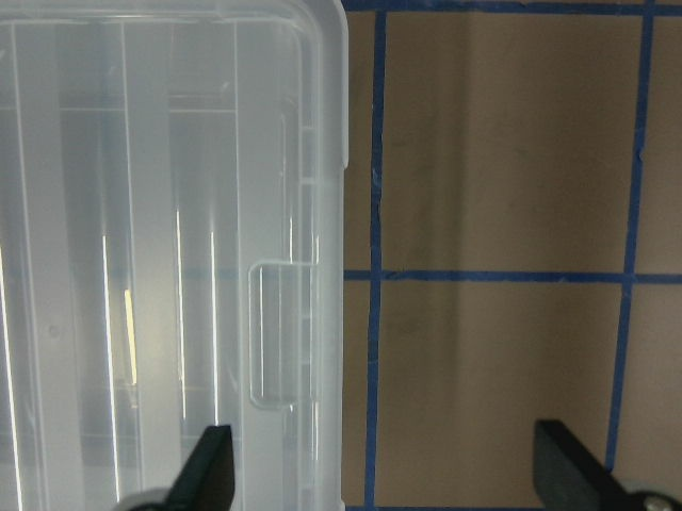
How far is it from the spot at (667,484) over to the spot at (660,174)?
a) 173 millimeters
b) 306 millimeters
b)

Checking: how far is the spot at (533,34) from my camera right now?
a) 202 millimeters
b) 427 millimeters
b)

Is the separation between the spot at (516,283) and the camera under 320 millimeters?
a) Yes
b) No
b)

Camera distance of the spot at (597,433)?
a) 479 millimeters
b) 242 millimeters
a)

